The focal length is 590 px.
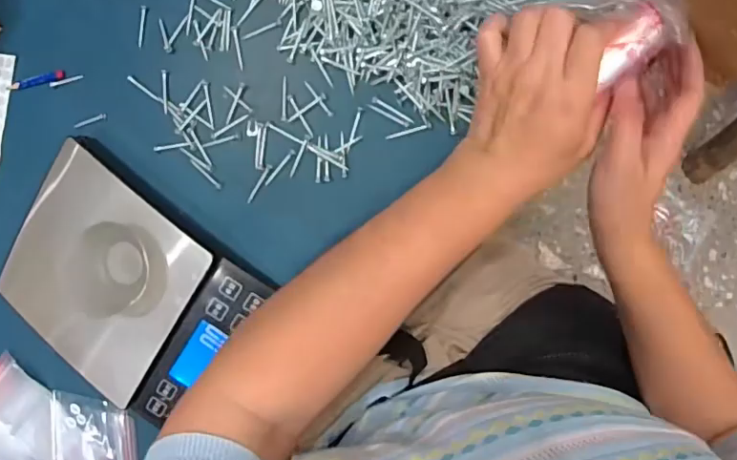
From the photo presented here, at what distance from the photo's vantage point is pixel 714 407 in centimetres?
35.7

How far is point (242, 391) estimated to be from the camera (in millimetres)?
305

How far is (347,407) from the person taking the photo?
0.444 meters

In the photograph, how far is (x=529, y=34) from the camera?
0.312m

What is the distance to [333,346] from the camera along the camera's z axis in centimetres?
31.9

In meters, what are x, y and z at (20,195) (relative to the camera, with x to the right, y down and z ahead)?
(-0.322, -0.019, 0.475)

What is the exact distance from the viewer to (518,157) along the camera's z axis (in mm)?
333

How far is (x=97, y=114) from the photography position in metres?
0.452

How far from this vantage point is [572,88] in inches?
12.17

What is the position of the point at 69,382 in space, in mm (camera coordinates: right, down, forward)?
(-265, 146, 468)

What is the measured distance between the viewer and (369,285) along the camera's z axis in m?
0.326
